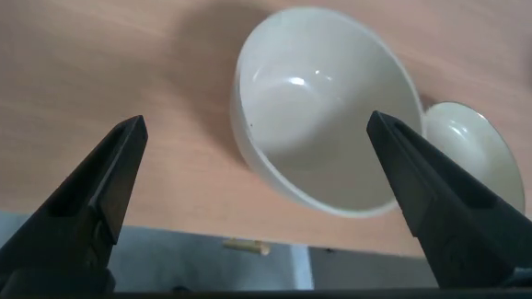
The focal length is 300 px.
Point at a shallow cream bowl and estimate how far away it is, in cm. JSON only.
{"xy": [471, 152], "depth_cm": 31.2}
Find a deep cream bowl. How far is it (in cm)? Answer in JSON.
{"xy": [325, 110], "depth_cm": 25.3}
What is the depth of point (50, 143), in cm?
17.0
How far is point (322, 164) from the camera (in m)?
0.232
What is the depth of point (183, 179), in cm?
19.2
